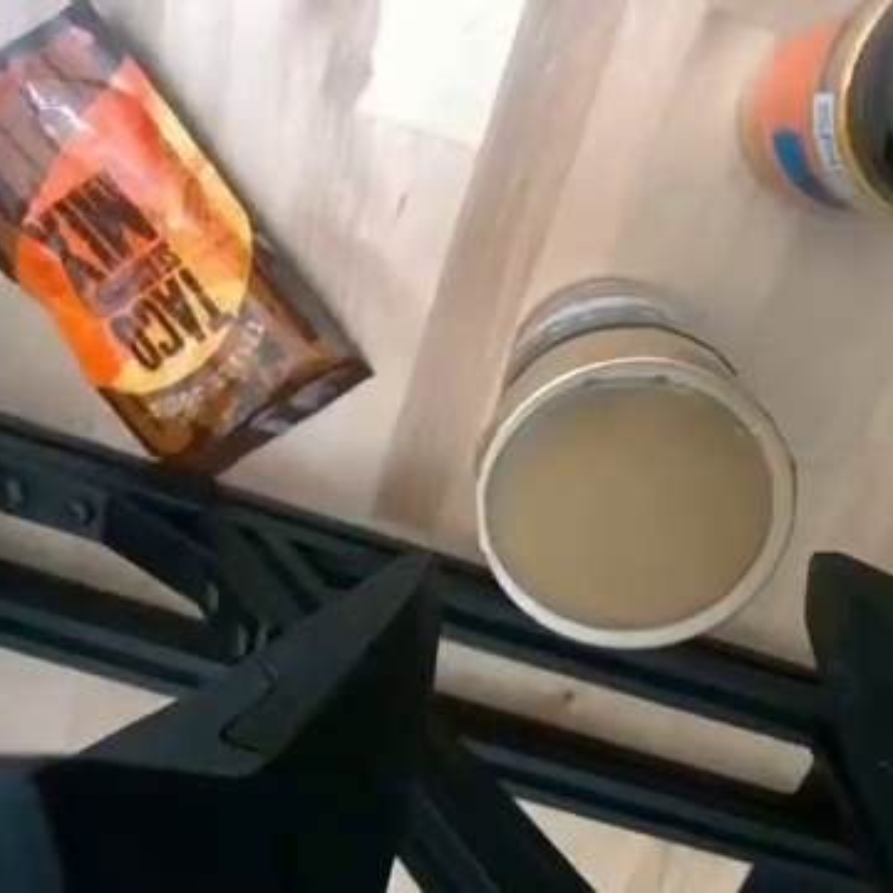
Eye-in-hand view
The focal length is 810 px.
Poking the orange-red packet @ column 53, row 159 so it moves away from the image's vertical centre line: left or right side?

Right.

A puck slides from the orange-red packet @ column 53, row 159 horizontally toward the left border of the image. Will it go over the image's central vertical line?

No.

